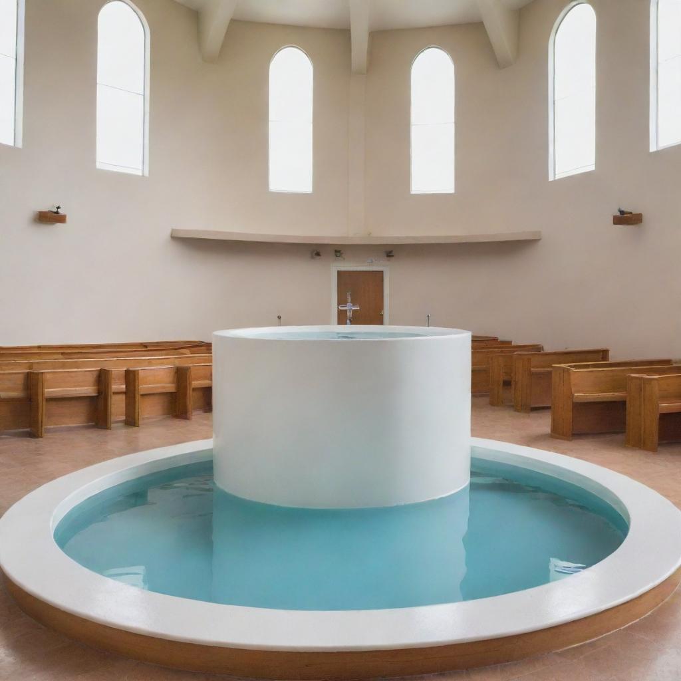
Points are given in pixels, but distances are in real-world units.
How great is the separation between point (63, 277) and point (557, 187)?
23.3ft

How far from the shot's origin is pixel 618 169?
8367 millimetres

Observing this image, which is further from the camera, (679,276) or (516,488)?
(679,276)

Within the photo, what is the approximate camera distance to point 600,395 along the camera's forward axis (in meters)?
5.66

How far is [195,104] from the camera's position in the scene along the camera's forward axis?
10.1 meters

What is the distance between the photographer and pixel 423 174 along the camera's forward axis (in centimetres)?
1093

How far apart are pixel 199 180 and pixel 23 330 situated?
3465mm

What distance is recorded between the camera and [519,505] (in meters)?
3.70

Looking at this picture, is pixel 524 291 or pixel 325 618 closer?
pixel 325 618

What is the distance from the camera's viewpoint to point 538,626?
201 cm

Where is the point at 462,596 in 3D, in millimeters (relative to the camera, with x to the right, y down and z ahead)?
(473, 994, 2512)

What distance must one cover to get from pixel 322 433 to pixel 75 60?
7.75m

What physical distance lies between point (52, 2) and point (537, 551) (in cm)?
919

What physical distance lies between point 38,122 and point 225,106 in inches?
114

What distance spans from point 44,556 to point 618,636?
6.97 ft

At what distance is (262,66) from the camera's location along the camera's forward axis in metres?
10.5

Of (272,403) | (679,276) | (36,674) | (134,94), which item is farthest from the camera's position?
(134,94)

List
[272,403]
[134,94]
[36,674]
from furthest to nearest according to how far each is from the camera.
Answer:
[134,94] → [272,403] → [36,674]

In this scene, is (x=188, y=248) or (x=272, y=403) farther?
(x=188, y=248)

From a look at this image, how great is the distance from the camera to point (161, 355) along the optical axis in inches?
272

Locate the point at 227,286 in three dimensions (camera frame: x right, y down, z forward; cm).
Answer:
(-182, -86, 1038)

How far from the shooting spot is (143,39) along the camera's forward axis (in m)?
9.66

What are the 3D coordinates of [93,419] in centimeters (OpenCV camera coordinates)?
(-228, 73, 598)
